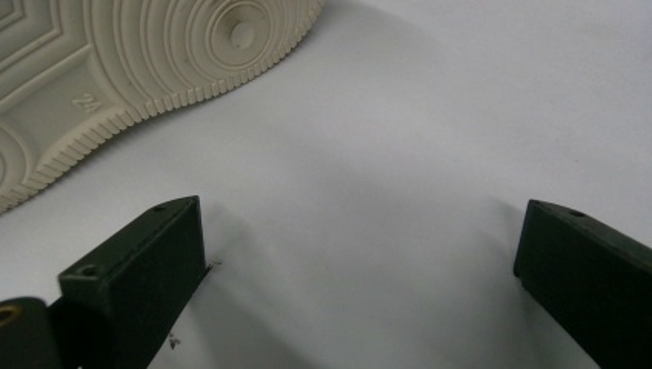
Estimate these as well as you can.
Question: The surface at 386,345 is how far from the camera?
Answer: The surface at 386,345 sits about 3.7 inches away.

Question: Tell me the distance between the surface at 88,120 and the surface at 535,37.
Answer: 7.2 inches or so.

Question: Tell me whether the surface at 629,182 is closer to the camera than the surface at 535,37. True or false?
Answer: True

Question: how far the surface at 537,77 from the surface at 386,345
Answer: 4.6 inches

